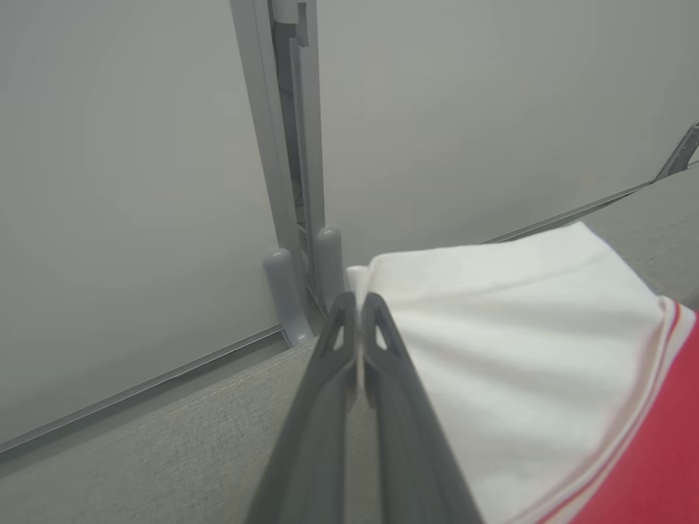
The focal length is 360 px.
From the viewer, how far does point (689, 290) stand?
0.292 meters

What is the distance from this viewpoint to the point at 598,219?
37.2 cm

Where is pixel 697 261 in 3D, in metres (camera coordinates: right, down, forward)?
(0.342, -0.001, 0.325)

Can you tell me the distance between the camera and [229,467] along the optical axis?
194mm

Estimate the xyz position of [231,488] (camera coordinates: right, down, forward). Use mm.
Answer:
(-63, 121, 186)

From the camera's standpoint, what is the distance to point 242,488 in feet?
0.607

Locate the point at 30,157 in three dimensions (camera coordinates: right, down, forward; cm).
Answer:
(-23.7, -7.8, 27.1)

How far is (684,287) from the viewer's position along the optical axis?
0.295m

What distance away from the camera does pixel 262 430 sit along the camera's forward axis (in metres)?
0.207

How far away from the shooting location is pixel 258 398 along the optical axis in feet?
0.736

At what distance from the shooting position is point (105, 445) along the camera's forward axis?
21.3cm

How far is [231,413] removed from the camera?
219 mm
